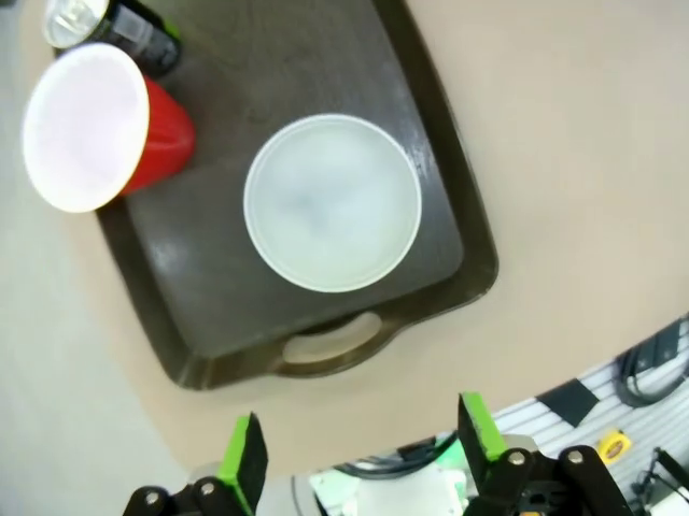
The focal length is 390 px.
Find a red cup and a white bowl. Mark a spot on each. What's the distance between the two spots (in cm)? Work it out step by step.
Red cup: at (106, 133), depth ≈ 17.7 cm
White bowl: at (334, 187), depth ≈ 28.7 cm
Gap across the image ≈ 12.4 cm
Depth gap = 28.7 - 17.7 = 11.0 cm
Total distance = √(gap across the image² + depth gap²) = √(12.4² + 11.0²) = 16.6 cm
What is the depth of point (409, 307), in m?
0.305
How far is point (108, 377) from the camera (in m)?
0.378
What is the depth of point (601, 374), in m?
0.506
